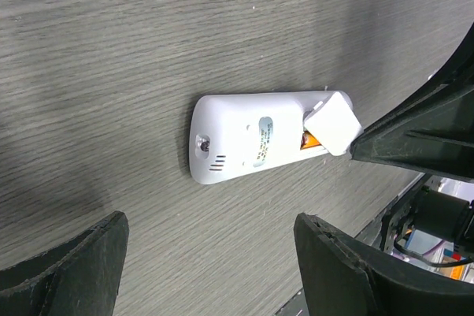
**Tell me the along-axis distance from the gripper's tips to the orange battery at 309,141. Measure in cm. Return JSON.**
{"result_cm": 7.4}

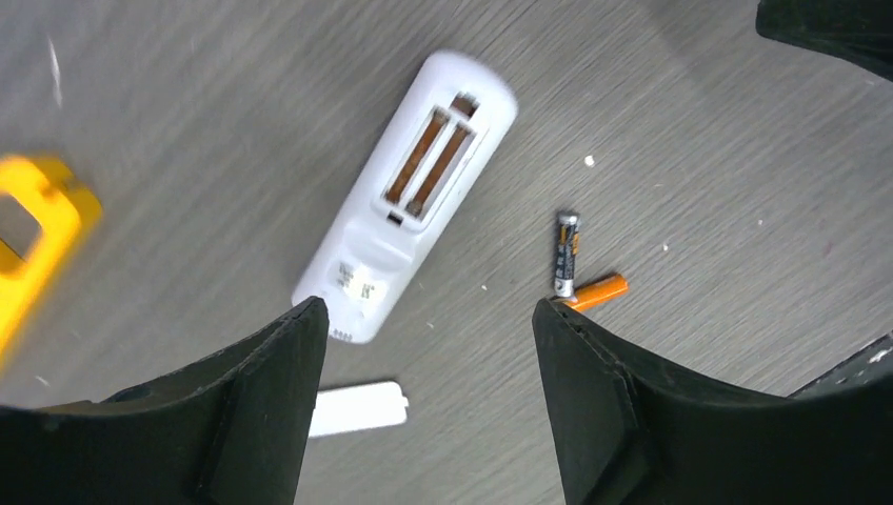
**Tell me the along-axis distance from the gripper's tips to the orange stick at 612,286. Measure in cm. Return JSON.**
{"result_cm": 5.2}

